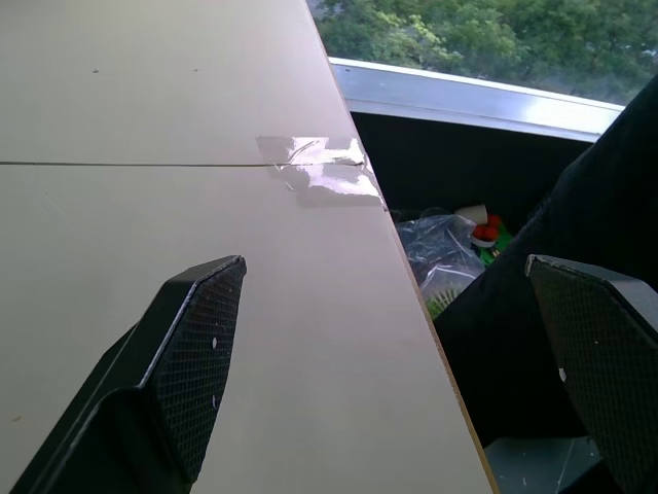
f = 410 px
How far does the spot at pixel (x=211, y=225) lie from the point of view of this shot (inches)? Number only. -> 7.7
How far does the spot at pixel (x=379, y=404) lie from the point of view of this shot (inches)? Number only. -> 6.1
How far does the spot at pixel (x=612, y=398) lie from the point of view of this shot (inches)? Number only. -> 2.8
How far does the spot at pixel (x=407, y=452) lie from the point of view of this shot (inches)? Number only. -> 5.8
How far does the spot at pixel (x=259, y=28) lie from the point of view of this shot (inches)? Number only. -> 13.5
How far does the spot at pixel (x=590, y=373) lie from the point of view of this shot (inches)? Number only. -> 3.0
